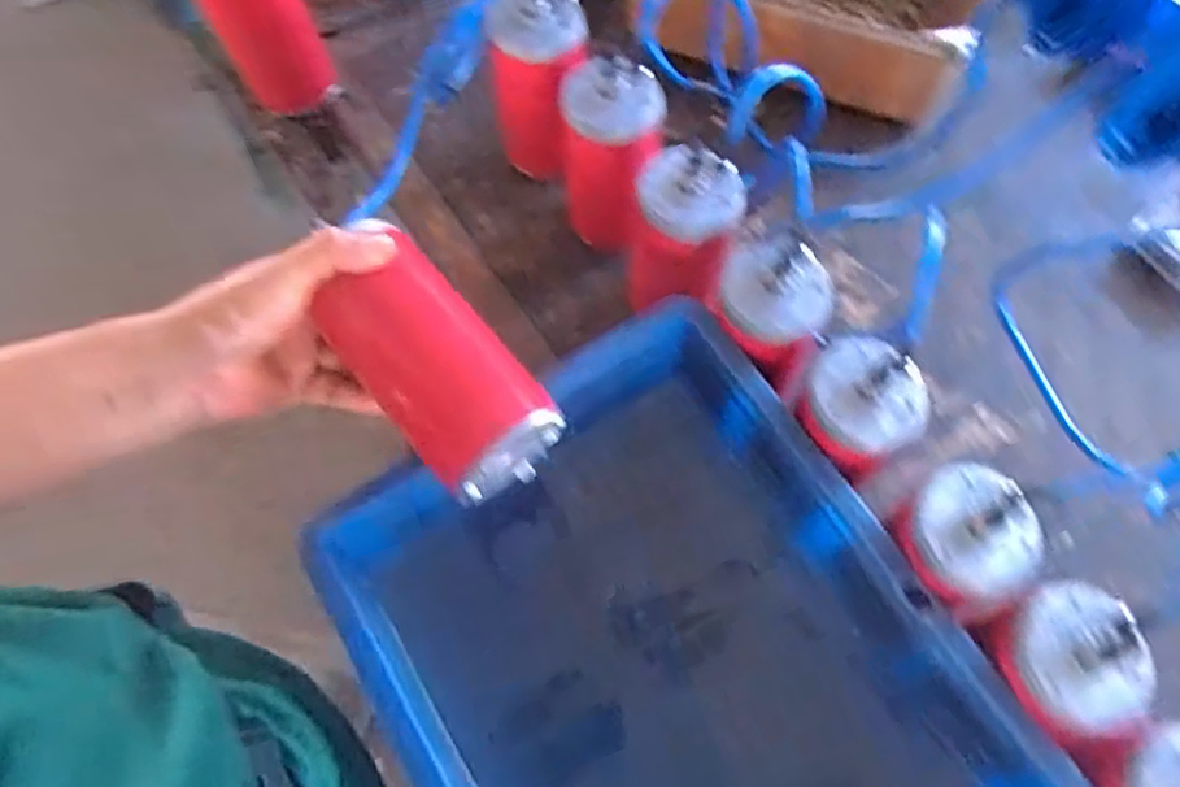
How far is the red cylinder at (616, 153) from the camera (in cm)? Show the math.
Endpoints: (612, 56), (612, 252)
Physical size ~ 16.5 cm
Size in pixels = 252 - 56 = 196 px
Focal length ~ 830 px
Depth = focal length * physical size / size in pixels = 830 * 16.5 / 196 = 69.9 cm
